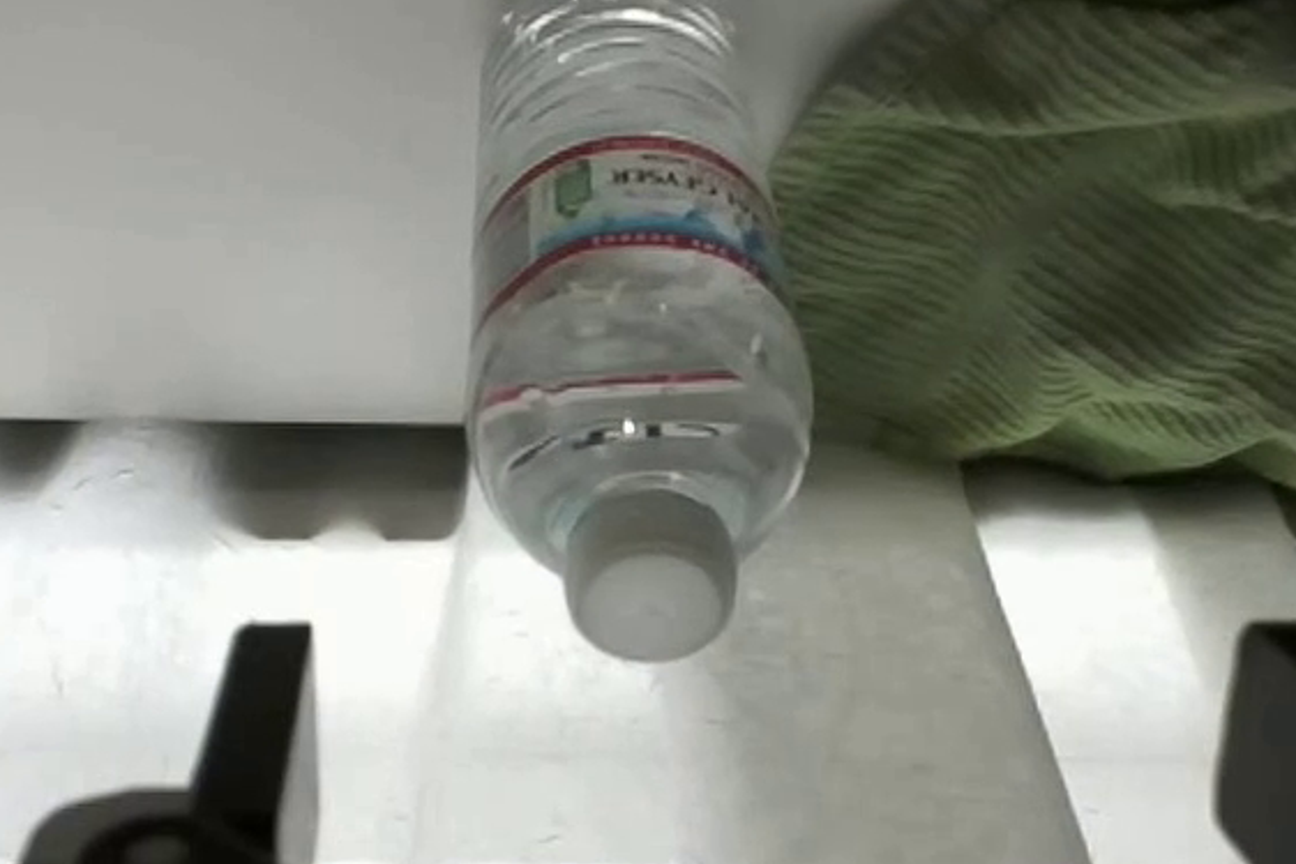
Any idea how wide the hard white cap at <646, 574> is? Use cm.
2.6 cm
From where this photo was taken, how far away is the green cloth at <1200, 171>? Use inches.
15.6 in
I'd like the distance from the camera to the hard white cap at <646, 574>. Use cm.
26.4 cm
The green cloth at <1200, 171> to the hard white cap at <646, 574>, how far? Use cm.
21.5 cm
